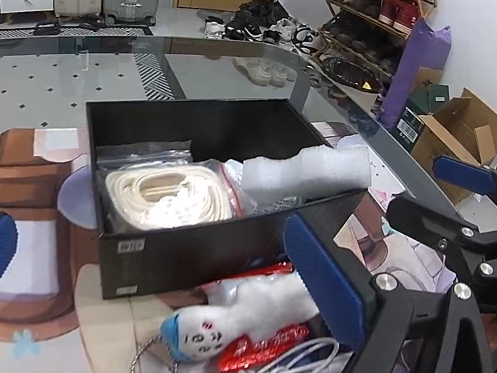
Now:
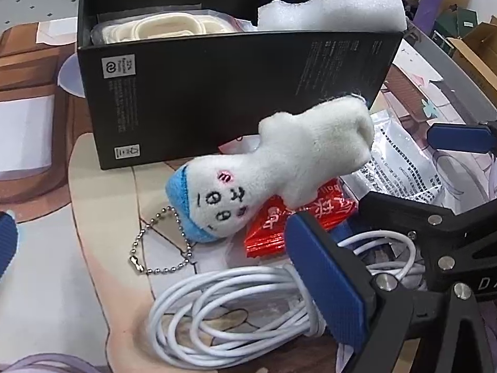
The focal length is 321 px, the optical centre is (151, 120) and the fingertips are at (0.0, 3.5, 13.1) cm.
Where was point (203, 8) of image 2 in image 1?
[193, 149]
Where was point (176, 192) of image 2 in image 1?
[169, 333]
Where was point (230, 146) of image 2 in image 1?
[211, 287]
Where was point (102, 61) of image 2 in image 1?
[119, 243]
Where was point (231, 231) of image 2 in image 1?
[209, 356]
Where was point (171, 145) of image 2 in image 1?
[162, 284]
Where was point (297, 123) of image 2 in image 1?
[265, 292]
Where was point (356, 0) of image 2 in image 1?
[329, 171]
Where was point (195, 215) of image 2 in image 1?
[183, 348]
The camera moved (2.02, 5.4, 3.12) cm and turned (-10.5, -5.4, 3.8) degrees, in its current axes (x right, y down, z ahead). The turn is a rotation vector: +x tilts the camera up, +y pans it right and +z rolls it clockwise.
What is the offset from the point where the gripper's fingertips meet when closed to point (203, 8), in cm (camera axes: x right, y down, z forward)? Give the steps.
Same point in image 1: (193, 149)
Lens distortion: too large to triangulate
Depth ~ 23.5 cm
Right of the camera ~ 4.0 cm
Down from the camera ~ -8.7 cm
Offset = (right, down, depth) - fingertips = (4.0, -8.7, 23.5) - (0.0, 3.5, 13.1) = (4.0, -12.2, 10.4) cm
Would the fingertips close on that exact spot? no
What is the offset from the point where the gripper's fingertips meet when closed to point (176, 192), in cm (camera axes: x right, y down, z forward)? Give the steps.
Same point in image 1: (169, 333)
Lens distortion: too large to triangulate
Depth ~ 12.8 cm
Right of the camera = (x - centre x) * depth / focal length = (176 - 151) * 12.8 / 321 = 1.0 cm
Down from the camera = (y - centre y) * depth / focal length = (192 - 120) * 12.8 / 321 = 2.9 cm
Offset = (right, down, depth) - fingertips = (1.0, 2.9, 12.8) - (0.0, 3.5, 13.1) = (1.0, -0.6, -0.3) cm
Would the fingertips close on that exact spot? yes
